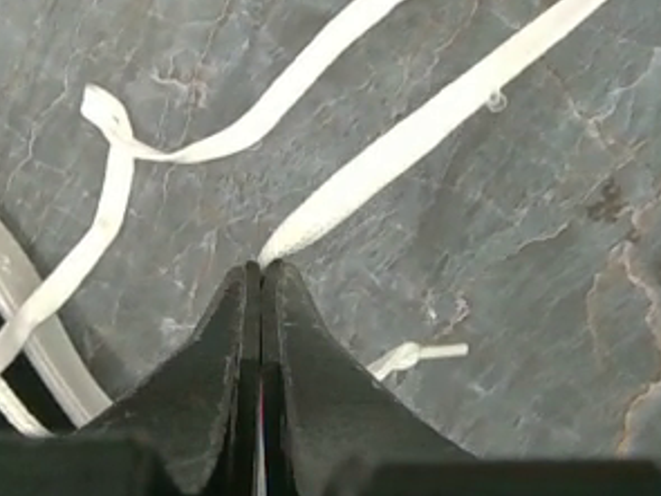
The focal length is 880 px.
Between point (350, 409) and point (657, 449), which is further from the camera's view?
point (657, 449)

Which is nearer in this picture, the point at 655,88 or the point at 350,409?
the point at 350,409

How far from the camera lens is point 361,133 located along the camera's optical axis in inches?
11.40

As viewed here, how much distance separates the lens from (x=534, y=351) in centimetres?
27.9

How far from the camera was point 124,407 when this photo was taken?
0.292 ft

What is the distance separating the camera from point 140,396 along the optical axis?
0.301ft

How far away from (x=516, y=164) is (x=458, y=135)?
0.02m

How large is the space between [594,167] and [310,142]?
0.297 feet

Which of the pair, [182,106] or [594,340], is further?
[182,106]

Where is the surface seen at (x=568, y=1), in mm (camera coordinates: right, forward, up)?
(74, 273, 77)

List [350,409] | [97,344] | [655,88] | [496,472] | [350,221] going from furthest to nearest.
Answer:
[97,344], [350,221], [655,88], [350,409], [496,472]

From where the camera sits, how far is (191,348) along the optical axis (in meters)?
0.11

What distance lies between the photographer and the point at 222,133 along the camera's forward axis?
0.30 m

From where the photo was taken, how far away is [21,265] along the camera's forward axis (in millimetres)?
305

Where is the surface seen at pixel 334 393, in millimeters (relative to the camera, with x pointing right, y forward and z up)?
(0, 94, -15)

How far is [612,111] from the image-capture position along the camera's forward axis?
0.890 feet

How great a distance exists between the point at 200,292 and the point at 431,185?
8.7cm

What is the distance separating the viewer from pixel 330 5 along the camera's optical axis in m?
0.29

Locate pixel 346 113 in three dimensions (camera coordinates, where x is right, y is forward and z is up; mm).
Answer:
(5, 291, 45)

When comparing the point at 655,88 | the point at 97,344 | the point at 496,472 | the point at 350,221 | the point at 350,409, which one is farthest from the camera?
the point at 97,344

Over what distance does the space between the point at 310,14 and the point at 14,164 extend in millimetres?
124

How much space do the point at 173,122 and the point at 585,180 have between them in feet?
0.46

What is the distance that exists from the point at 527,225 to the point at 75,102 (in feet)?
0.54
